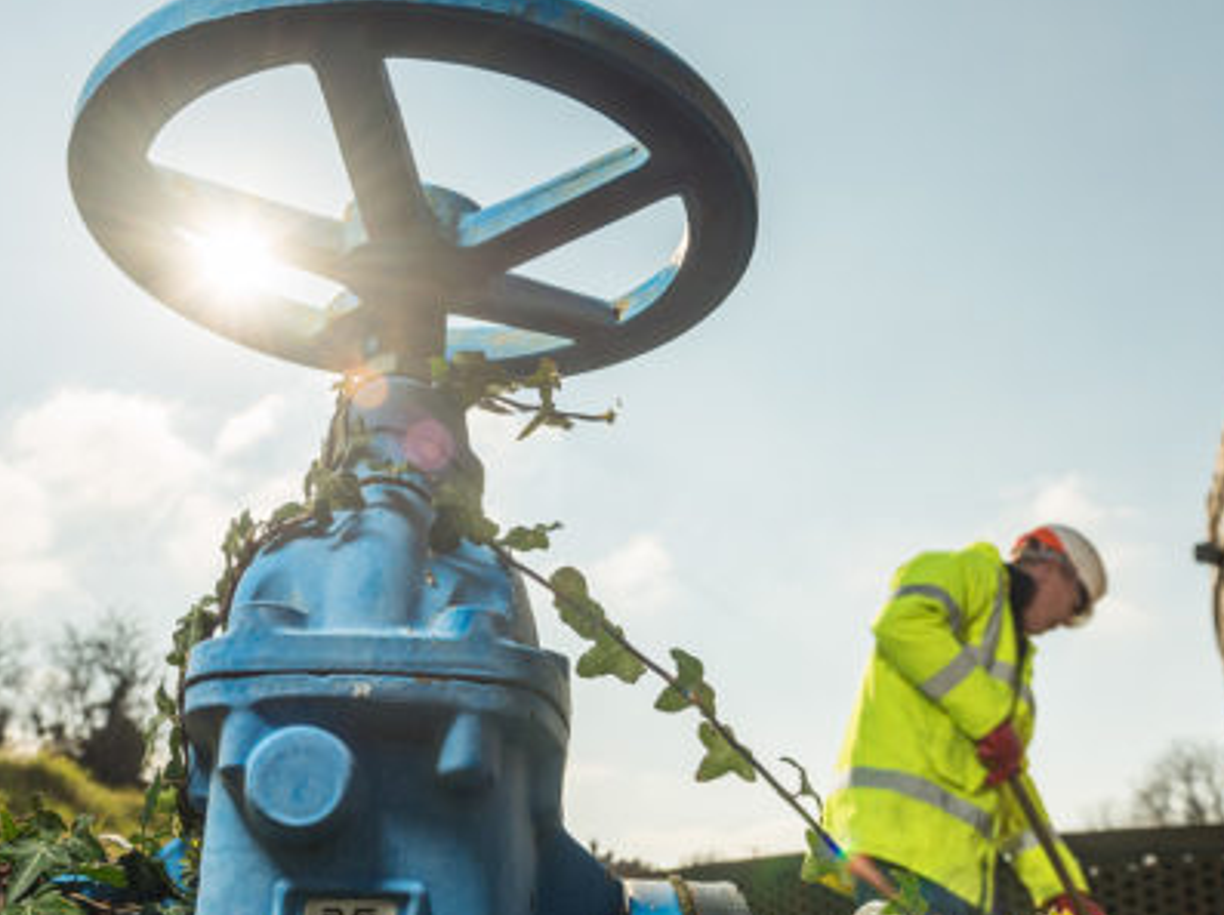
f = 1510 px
Operator: is the handwheel spoke at 565,207 thinner than 2 cm across
Return a boolean.
Robot: false
Operator: Now find how far the handwheel spoke at 565,207 is from the valve handwheel at 396,207. Use cm.
Robot: 9.3
